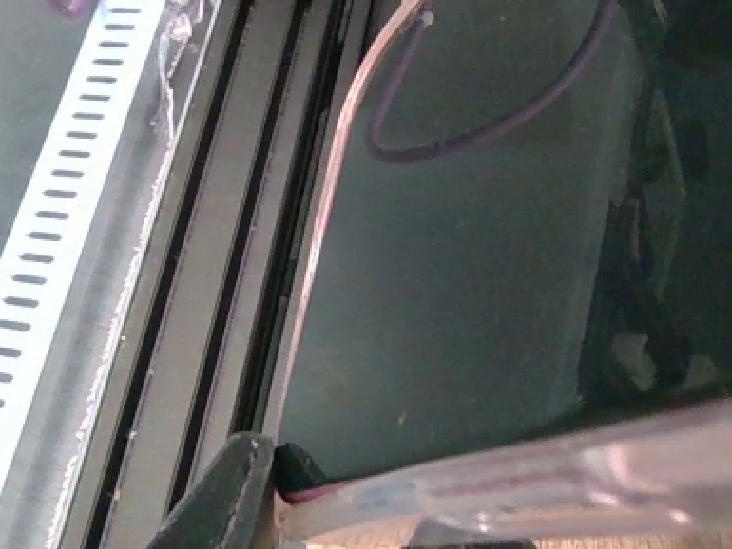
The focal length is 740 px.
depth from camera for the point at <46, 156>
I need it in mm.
356 mm
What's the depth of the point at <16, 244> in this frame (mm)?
341 mm
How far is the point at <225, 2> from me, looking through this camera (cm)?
37.7 cm
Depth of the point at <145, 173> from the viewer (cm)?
34.6 cm
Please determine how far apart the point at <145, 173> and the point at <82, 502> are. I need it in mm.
147 mm
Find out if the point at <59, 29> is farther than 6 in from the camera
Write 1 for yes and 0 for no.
1
